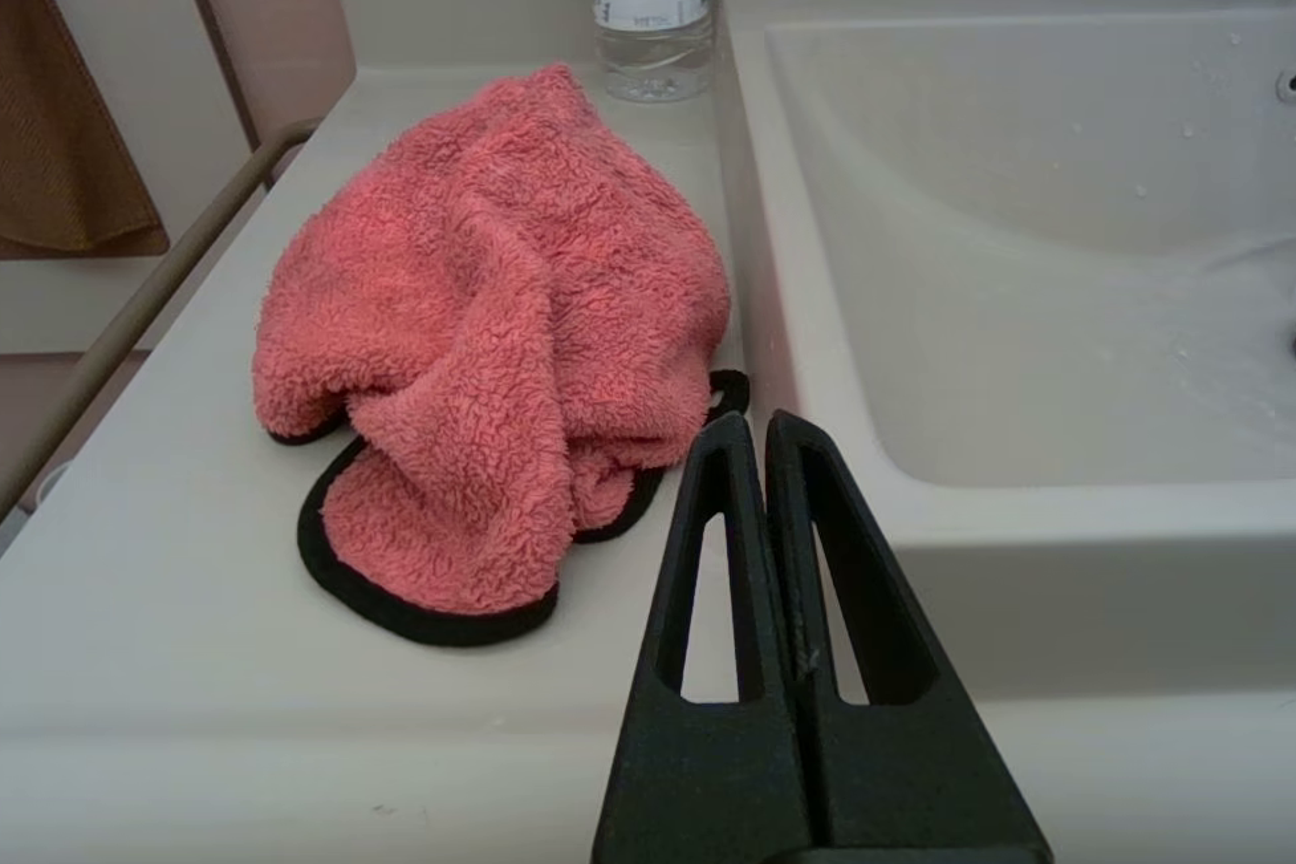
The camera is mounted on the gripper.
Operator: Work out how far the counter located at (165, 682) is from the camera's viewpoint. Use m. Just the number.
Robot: 0.208
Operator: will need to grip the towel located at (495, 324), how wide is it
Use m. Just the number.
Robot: 0.143
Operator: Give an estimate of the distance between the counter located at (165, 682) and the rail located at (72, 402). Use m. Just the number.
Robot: 0.173
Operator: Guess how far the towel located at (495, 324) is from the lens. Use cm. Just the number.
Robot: 21.0
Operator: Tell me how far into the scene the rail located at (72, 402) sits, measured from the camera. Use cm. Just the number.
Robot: 32.2
